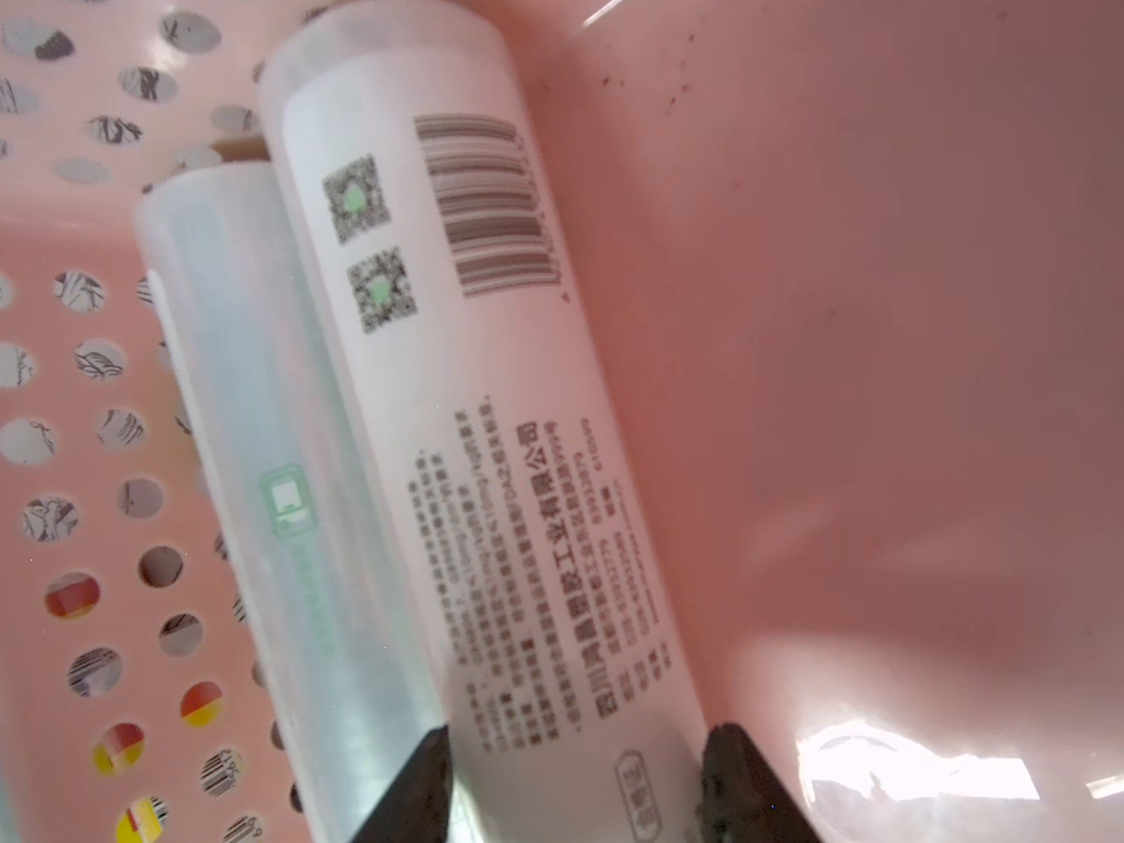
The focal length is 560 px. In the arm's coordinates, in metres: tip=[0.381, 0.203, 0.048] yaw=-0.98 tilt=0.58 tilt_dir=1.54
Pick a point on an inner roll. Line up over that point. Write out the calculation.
Inner roll: pixel (489, 472)
Spot straight below the gripper: (586, 762)
Offset right in the image ~ -0.012 m
Offset up in the image ~ 0.047 m
Image right, in the arm's axes = (cos(yaw), sin(yaw)) = (cos(-0.98), sin(-0.98)) = (0.557, -0.830)
Image up, in the arm's axes = (-sin(yaw), cos(yaw)) = (0.830, 0.557)
Move = offset right * image right + offset up * image up = -0.012 * (0.557, -0.830) + 0.047 * (0.830, 0.557) = (0.032, 0.036) m
New position = tip + move = (0.381, 0.203) + (0.032, 0.036) = (0.413, 0.239) m
Length of the move = sqrt(0.032**2 + 0.036**2) = 0.048 m
Already lined up (within 0.02 m)? 0.048 >= 0.02, so no
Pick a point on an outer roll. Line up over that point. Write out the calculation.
Outer roll: pixel (255, 435)
Spot straight below the gripper: (586, 762)
Offset right in the image ~ -0.069 m
Offset up in the image ~ 0.049 m
Image right, in the arm's axes = (cos(yaw), sin(yaw)) = (cos(-0.98), sin(-0.98)) = (0.557, -0.830)
Image up, in the arm's axes = (-sin(yaw), cos(yaw)) = (0.830, 0.557)
Move = offset right * image right + offset up * image up = -0.069 * (0.557, -0.830) + 0.049 * (0.830, 0.557) = (0.002, 0.085) m
New position = tip + move = (0.381, 0.203) + (0.002, 0.085) = (0.383, 0.288) m
Length of the move = sqrt(0.002**2 + 0.085**2) = 0.085 m
Already lined up (within 0.02 m)? 0.085 >= 0.02, so no
